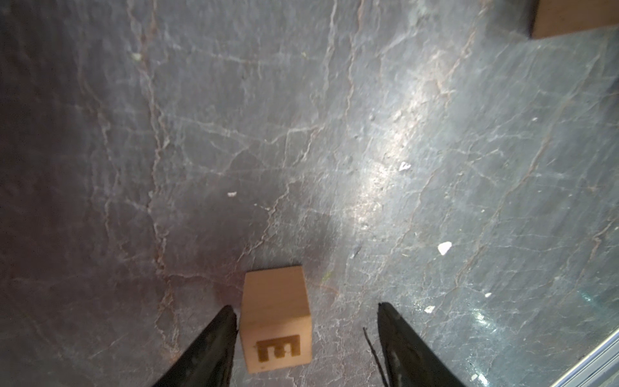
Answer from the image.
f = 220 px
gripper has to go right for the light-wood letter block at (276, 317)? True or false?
False
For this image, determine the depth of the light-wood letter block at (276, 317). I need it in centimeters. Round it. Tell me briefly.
The light-wood letter block at (276, 317) sits about 9 centimetres away.
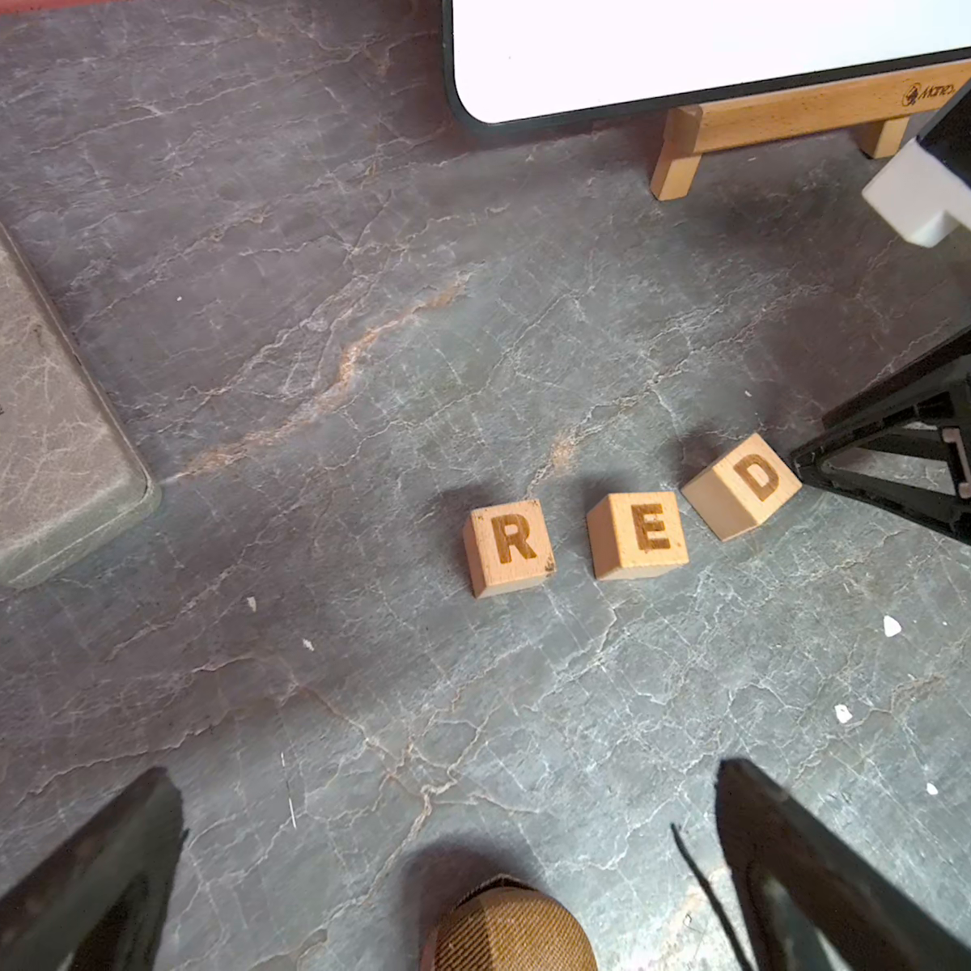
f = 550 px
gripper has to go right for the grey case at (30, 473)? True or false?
False
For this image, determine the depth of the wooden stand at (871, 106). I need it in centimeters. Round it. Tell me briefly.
The wooden stand at (871, 106) sits about 29 centimetres away.
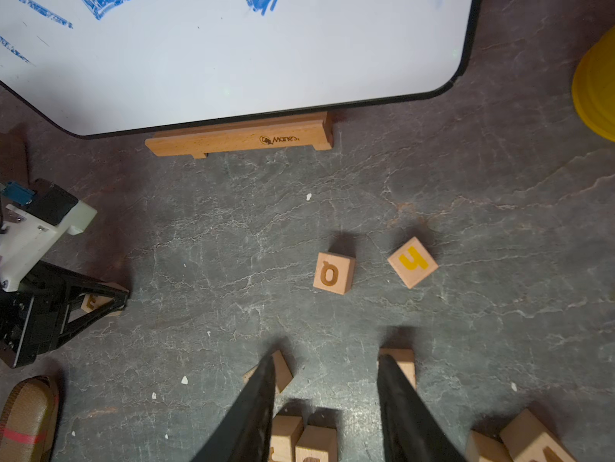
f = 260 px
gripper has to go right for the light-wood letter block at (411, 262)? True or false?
True
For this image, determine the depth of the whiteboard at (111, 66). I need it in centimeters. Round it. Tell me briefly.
The whiteboard at (111, 66) sits about 22 centimetres away.
